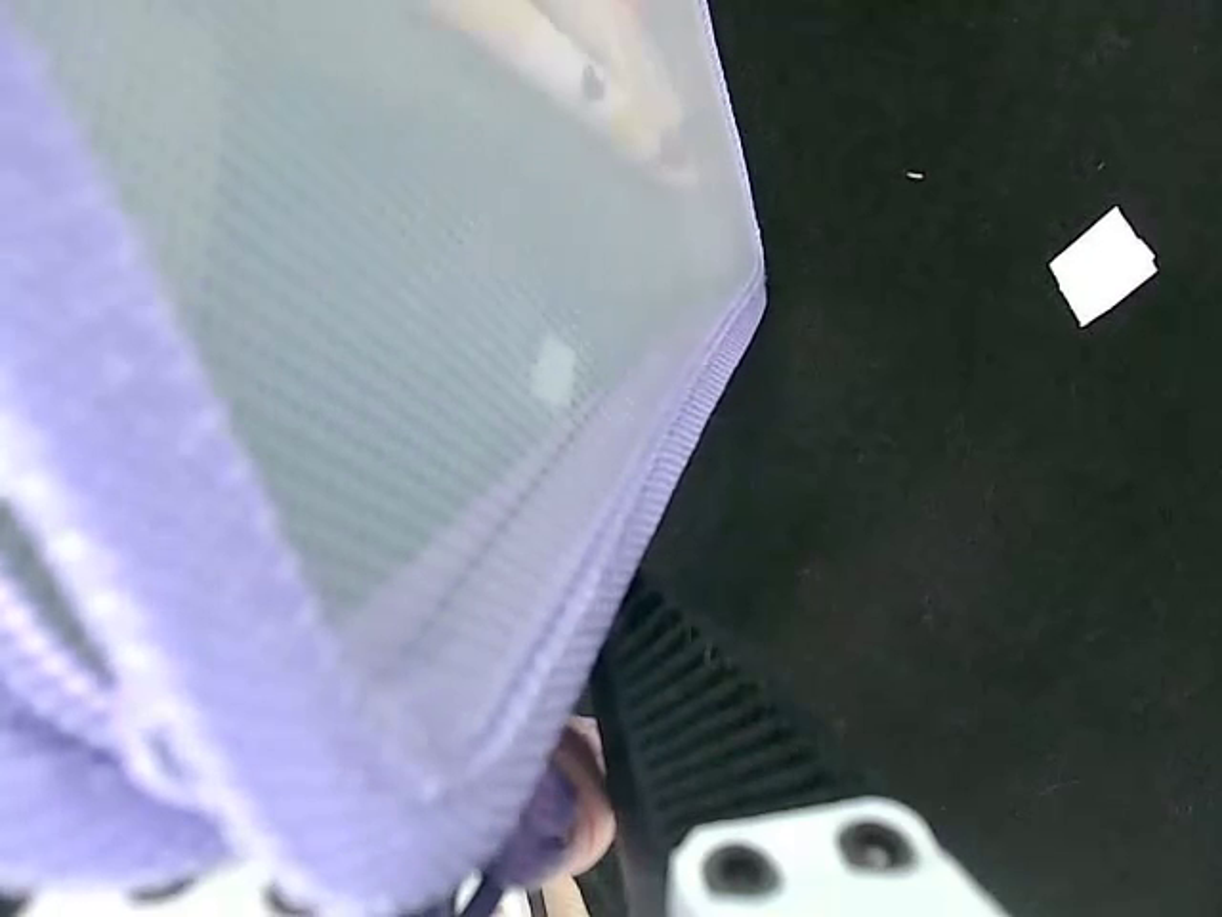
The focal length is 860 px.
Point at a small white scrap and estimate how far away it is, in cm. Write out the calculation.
Pixel: (1104, 264)
Edges: (1077, 238), (1124, 298)
Size in pixels = √((1124 − 1077)² + (298 − 238)²) = 76 px
True size ≈ 2.2 cm
Depth = focal length × true size ÷ size in pixels = 860 × 2.2 ÷ 76 = 24.9 cm
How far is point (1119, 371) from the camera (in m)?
0.25
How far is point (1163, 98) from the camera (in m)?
0.23
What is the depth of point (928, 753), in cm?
27.9
